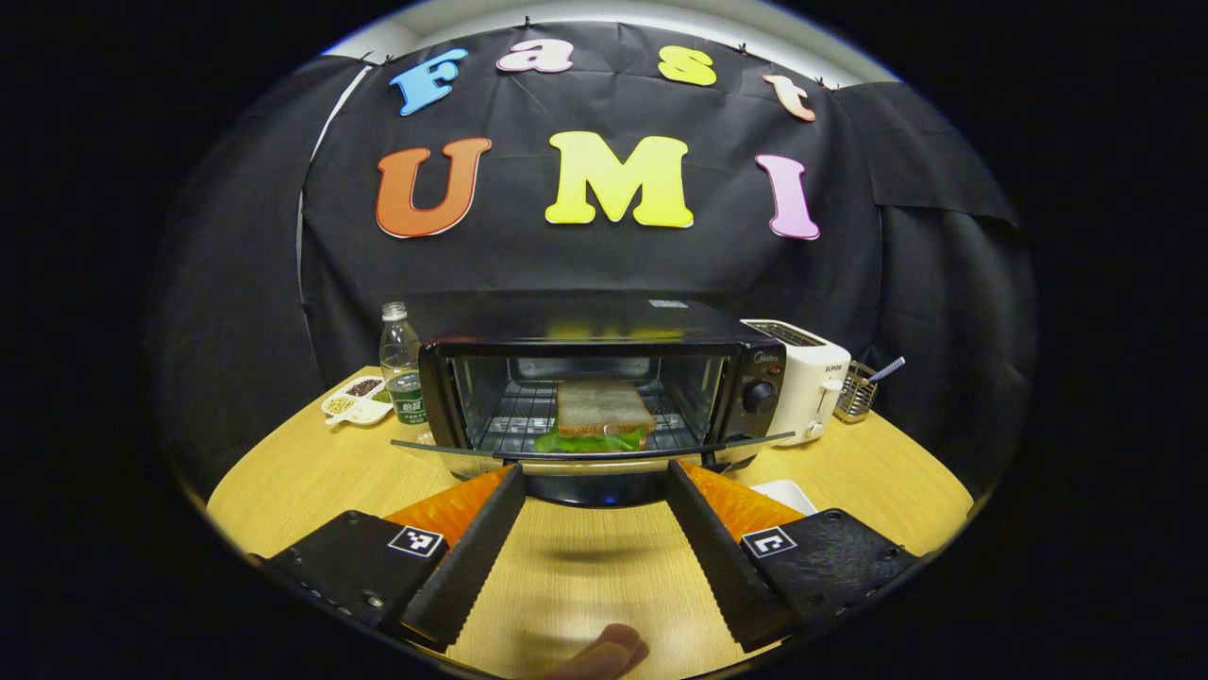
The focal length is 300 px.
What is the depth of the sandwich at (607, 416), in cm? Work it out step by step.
True size: about 9.4 cm
Edge pixels: (556, 416), (651, 416)
Size in pixels = 651 - 556 = 95 px
Depth = focal length * true size / size in pixels = 300 * 9.4 / 95 = 29.7 cm
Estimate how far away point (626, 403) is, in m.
0.313
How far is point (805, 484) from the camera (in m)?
0.268
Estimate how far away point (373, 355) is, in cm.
61.3
